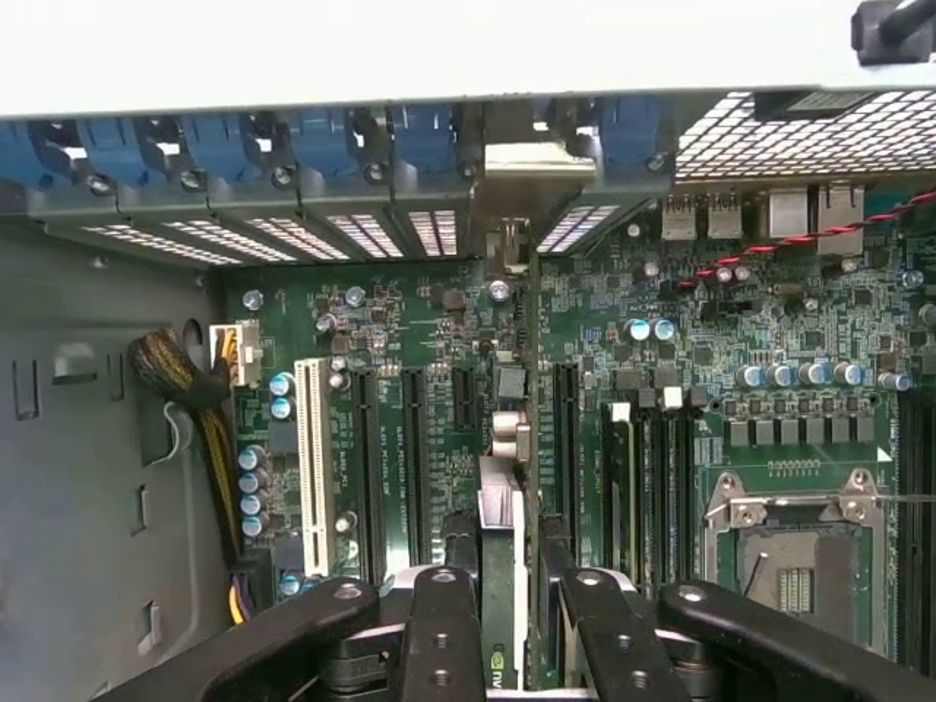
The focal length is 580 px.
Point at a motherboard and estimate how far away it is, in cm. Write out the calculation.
Position in the image: (720, 420)
Endpoints: (235, 414), (907, 433)
Apparent size = √((907 − 235)² + (433 − 414)²) = 672 px
True size ≈ 27.9 cm
Depth = focal length × true size ÷ apparent size = 580 × 27.9 ÷ 672 = 24.1 cm
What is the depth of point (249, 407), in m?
0.235
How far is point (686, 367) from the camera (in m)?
0.237
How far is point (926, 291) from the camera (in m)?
0.237
